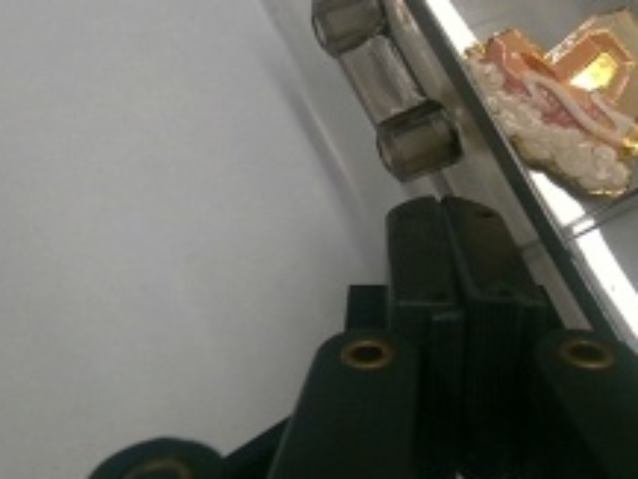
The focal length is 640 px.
- What's the distance to point 427,242 from the camera position?
- It's 8.3 cm away.
- Can the camera see the drawer handle right now? Reply YES or NO.
- YES
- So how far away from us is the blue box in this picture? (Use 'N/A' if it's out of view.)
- N/A
